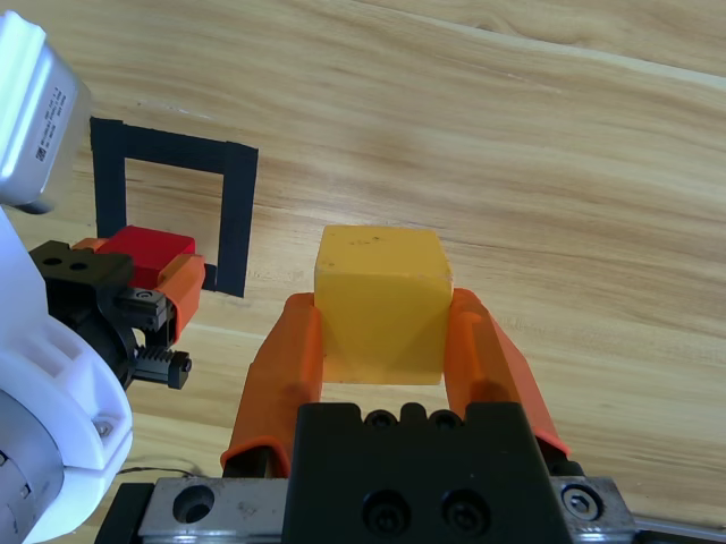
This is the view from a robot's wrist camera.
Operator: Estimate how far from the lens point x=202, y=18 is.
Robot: 243 mm
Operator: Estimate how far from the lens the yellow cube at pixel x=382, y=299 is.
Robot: 132 mm
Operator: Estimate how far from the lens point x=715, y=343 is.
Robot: 317 mm
